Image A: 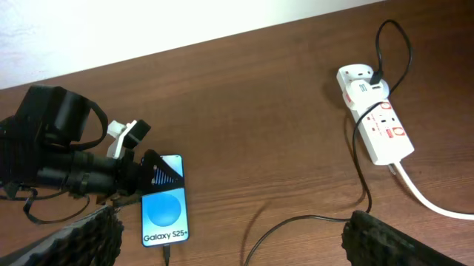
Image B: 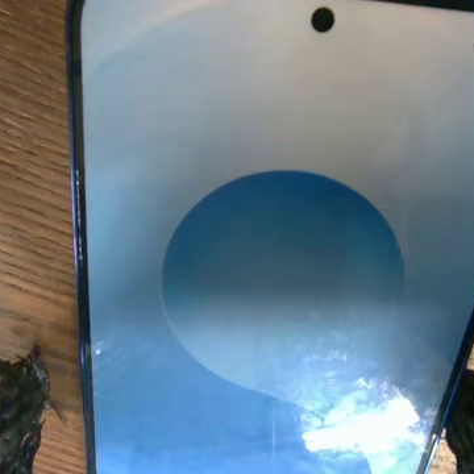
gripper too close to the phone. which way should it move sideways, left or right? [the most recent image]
left

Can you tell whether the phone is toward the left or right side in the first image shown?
left

